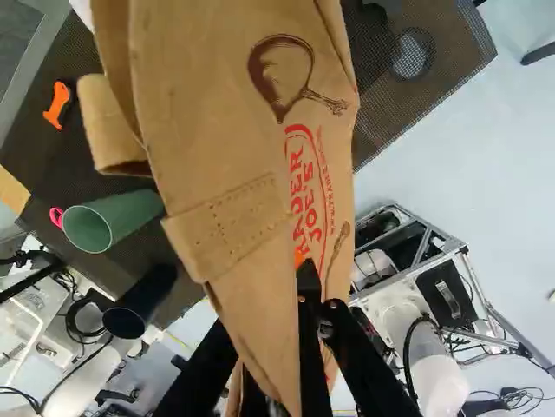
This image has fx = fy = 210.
1. The surface at (405, 259): how much farther than the surface at (447, 371)?
My estimate is 346 mm.
2. how far between the surface at (56, 123) and the surface at (389, 282)
961 mm
3. Under 200 mm from the camera, the surface at (56, 123)?
no
4. How far away from the viewer does the surface at (503, 107) sit?
Depth: 958 mm.
